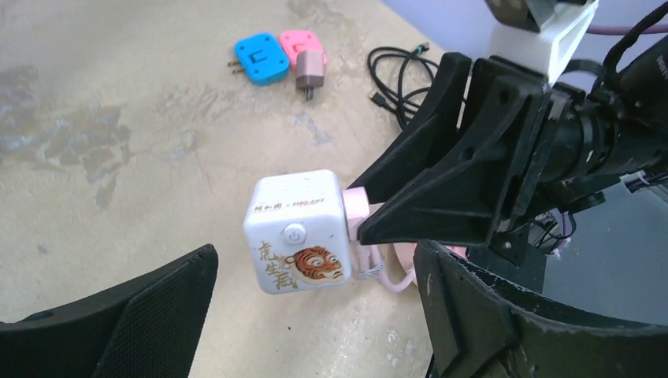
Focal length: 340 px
> Should the TCP slide left or right to align with the plug at (x=312, y=57)? Return JSON.
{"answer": "left"}
> Identify whether the white cube socket is left or right of the gripper in the image. Return JSON.
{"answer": "left"}
> Given the gripper's current pointing direction, how far ahead of the fingertips is the white cube socket? Give it in centimetres. Return JSON.
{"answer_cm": 2.4}
> how far do I still have to push forward to be even with the plug at (x=312, y=57)
Give it in centimetres. Return JSON.
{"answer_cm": 32.9}
